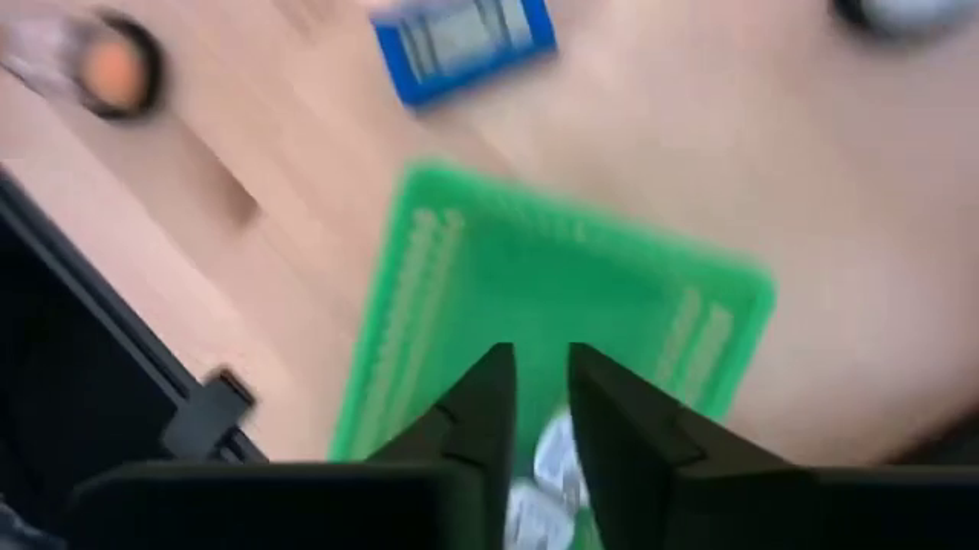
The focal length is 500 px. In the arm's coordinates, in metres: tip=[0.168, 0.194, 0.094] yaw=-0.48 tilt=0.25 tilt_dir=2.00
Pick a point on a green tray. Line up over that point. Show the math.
Green tray: pixel (514, 268)
Going straight down, the gripper lands at: (566, 274)
Gap right in the image ≈ -0.021 m
Gap up in the image ≈ 0.001 m
Image right, in the arm's axes = (cos(yaw), sin(yaw)) = (cos(-0.48), sin(-0.48)) = (0.887, -0.462)
Image up, in the arm's axes = (-sin(yaw), cos(yaw)) = (0.462, 0.887)
Move = gap right × image right + gap up × image up = -0.021 × (0.887, -0.462) + 0.001 × (0.462, 0.887) = (-0.018, 0.011) m
Target = tip + move = (0.168, 0.194) + (-0.018, 0.011) = (0.150, 0.205) m
Length of the move = √((-0.018)² + 0.011²) = 0.021 m
Lined up before moving (within 0.02 m)? 0.021 ≥ 0.02, so no
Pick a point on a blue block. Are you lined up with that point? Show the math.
Blue block: pixel (453, 40)
Going straight down, the gripper lands at: (566, 274)
Gap right in the image ≈ -0.044 m
Gap up in the image ≈ 0.089 m
Image right, in the arm's axes = (cos(yaw), sin(yaw)) = (cos(-0.48), sin(-0.48)) = (0.887, -0.462)
Image up, in the arm's axes = (-sin(yaw), cos(yaw)) = (0.462, 0.887)
Move = gap right × image right + gap up × image up = -0.044 × (0.887, -0.462) + 0.089 × (0.462, 0.887) = (0.002, 0.099) m
Target = tip + move = (0.168, 0.194) + (0.002, 0.099) = (0.170, 0.293) m
Length of the move = √(0.002² + 0.099²) = 0.099 m
Lined up (within 0.02 m)? 0.099 ≥ 0.02, so no
